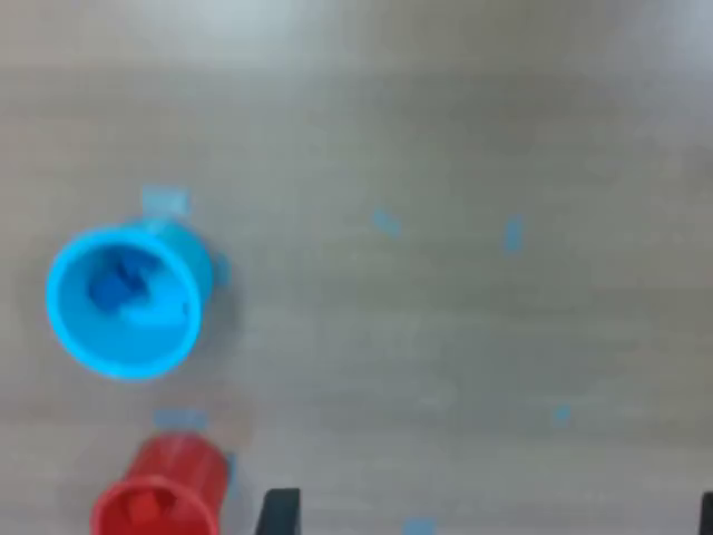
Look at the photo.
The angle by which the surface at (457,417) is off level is 0 deg.
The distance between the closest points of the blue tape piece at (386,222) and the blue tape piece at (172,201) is 13.3 cm.
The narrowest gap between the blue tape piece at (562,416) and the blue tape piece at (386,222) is 19.3 cm.
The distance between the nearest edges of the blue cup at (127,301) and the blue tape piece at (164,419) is 7.2 cm.
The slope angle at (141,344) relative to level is 89 deg.
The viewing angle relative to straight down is 20 deg.
